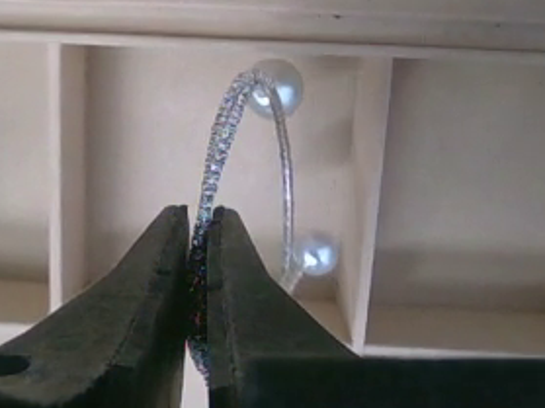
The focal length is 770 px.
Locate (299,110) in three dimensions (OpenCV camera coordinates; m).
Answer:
(0.008, -0.027, 0.222)

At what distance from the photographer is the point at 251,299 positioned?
0.324 ft

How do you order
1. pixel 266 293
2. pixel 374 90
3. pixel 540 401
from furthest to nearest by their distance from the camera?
pixel 374 90
pixel 266 293
pixel 540 401

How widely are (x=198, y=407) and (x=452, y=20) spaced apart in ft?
0.485

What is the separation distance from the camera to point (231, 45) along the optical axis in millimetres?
162

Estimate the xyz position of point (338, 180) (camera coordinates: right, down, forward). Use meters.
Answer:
(0.019, -0.007, 0.228)

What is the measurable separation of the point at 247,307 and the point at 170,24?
3.32 inches

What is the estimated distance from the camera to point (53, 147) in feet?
0.625

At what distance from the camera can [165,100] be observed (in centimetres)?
22.1

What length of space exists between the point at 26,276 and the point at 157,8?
10.8cm

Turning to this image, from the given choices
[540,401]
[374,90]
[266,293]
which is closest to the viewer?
[540,401]

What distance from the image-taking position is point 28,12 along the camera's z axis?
0.522 feet

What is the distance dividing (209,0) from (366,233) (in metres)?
0.076

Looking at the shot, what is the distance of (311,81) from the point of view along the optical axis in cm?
22.0

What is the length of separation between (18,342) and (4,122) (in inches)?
5.84

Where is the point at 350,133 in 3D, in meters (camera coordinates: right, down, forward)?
(0.022, -0.021, 0.225)

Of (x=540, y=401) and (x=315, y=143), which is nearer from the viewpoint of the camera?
(x=540, y=401)

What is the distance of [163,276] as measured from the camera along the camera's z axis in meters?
0.109

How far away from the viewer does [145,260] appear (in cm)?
11.4

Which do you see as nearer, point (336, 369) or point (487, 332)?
point (336, 369)

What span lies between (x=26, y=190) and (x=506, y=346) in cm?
14.5

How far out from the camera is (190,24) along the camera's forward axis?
0.161 meters

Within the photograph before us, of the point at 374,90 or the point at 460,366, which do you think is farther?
the point at 374,90
